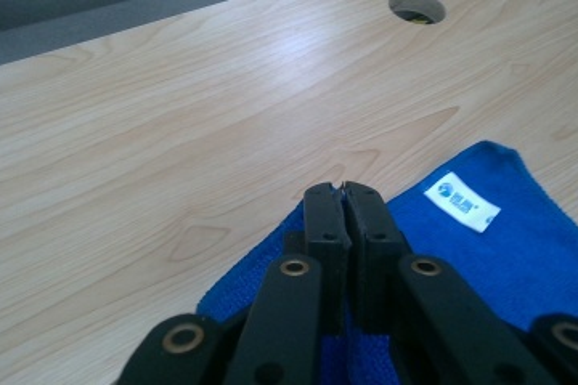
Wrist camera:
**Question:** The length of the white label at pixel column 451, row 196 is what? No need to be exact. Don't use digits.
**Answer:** thirty-five millimetres

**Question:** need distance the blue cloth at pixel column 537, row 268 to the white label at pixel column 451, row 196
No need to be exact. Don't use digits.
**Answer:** fifty-three millimetres

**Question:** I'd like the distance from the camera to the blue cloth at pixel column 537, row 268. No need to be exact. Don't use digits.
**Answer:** one hundred seventy-two millimetres

